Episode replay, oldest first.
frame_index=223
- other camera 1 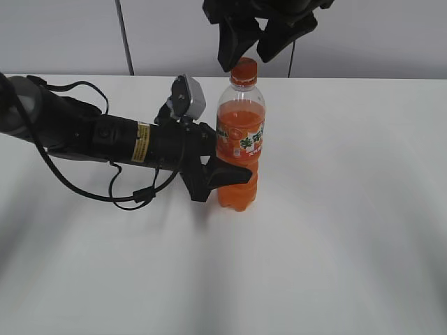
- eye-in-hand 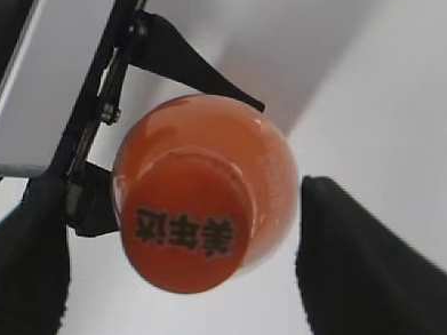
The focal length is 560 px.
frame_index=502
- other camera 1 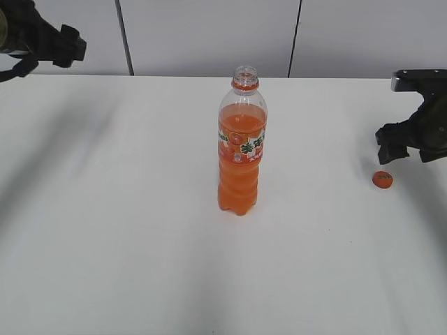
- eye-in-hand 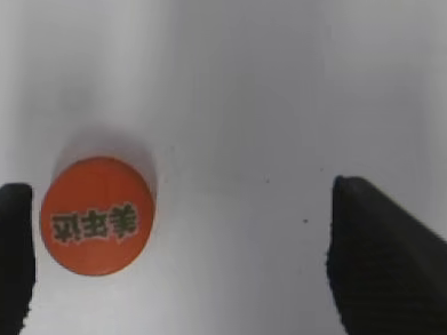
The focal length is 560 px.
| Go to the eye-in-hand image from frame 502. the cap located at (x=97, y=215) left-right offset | 2.1 centimetres to the left |
